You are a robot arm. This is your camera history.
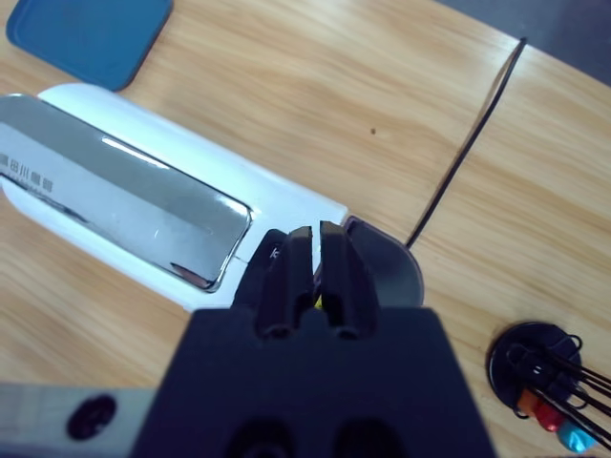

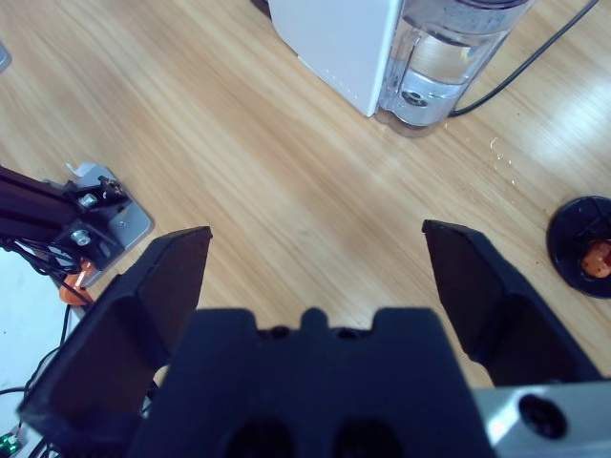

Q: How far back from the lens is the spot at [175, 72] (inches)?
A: 14.5 in
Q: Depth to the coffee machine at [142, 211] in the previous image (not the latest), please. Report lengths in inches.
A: 5.7 in
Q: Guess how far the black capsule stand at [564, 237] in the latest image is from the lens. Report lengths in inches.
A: 11.7 in
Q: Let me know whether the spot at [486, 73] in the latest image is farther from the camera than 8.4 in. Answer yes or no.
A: Yes
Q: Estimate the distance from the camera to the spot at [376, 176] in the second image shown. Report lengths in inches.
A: 13.0 in
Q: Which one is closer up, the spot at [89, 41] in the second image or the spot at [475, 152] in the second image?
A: The spot at [475, 152] in the second image
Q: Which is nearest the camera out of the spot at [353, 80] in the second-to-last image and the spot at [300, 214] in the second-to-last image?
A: The spot at [300, 214] in the second-to-last image
